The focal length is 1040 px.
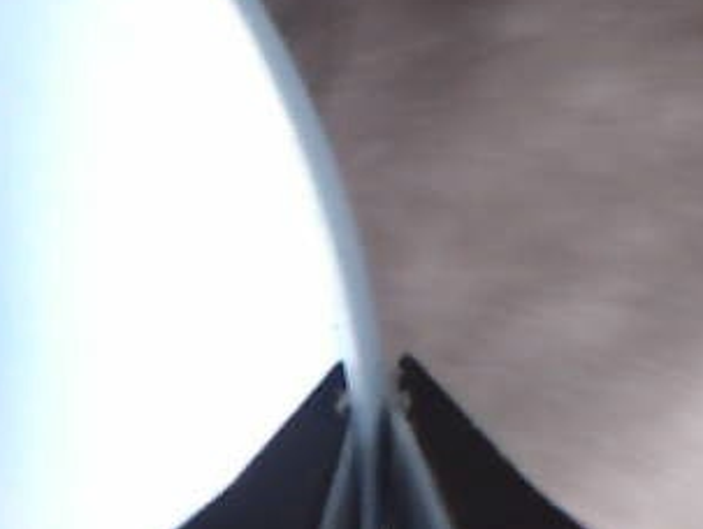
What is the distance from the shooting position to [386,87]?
0.235 m

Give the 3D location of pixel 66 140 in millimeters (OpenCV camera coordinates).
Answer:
(-45, -20, 166)

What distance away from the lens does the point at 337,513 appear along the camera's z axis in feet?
0.319

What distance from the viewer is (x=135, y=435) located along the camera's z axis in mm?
171

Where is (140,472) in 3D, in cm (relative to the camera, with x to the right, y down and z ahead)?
(-3.4, 3.3, 17.1)

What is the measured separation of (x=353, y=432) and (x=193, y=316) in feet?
0.181

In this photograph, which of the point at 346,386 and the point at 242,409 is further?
the point at 242,409

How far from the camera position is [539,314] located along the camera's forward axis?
0.736ft

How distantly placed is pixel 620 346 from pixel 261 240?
0.329 ft

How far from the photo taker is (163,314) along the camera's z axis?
0.537 feet

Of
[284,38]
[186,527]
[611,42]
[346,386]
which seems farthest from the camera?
[284,38]

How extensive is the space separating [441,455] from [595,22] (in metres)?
0.134

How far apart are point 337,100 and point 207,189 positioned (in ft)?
0.310

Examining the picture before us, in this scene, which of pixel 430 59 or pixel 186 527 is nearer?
pixel 186 527

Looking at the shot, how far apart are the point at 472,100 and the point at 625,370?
0.066 m

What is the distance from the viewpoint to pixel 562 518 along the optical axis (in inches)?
3.67

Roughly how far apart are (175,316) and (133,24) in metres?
0.045

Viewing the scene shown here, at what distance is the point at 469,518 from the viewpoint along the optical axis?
0.303 feet

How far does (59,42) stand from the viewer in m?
0.159

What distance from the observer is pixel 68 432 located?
0.180 metres

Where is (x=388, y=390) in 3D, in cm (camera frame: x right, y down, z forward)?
(0.4, 1.4, 12.1)

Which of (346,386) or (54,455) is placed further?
(54,455)

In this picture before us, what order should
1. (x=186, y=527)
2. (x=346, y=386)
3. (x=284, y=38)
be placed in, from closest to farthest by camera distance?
1. (x=186, y=527)
2. (x=346, y=386)
3. (x=284, y=38)
